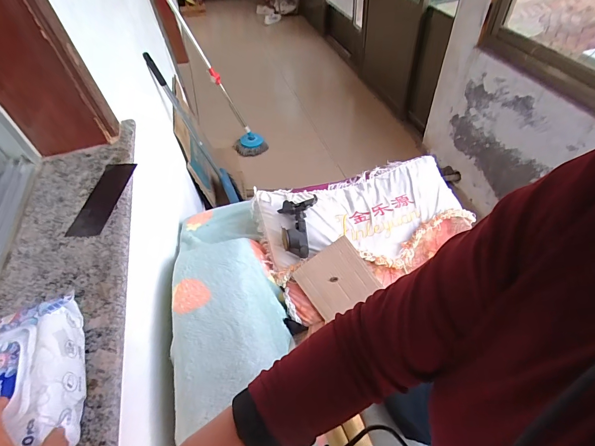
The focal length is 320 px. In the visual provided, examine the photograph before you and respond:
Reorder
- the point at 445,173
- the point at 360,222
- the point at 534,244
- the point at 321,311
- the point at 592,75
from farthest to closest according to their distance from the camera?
the point at 445,173 > the point at 592,75 > the point at 360,222 > the point at 321,311 > the point at 534,244

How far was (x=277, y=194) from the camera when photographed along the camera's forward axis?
2.968 ft

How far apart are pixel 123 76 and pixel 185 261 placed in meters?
1.36

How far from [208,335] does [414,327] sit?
0.40 m

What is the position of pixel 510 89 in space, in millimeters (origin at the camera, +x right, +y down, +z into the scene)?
(943, -589, 1431)

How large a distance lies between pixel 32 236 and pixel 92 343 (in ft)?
0.81

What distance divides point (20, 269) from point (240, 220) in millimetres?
554

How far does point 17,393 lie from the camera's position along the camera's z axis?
299 millimetres

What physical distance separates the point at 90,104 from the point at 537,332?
736 mm

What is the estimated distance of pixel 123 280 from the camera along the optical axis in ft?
1.47

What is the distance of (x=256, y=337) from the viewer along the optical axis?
1.852 ft

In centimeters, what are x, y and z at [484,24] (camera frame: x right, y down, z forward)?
(89.6, -94.9, 155.1)

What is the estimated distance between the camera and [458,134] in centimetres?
178.7

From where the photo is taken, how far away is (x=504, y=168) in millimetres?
1550

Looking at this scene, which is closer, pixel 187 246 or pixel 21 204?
pixel 21 204

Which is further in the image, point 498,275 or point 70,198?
point 70,198

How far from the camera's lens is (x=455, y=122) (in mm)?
1795

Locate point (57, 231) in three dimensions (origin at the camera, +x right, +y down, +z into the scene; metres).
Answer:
(-0.381, 0.014, 0.513)

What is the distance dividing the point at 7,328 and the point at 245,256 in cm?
42.7

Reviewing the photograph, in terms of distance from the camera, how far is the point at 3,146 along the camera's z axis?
60.3 cm

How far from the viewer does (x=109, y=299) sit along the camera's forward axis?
42.4 cm

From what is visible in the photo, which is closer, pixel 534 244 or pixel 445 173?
pixel 534 244

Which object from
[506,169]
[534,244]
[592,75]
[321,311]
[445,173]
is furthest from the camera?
[445,173]
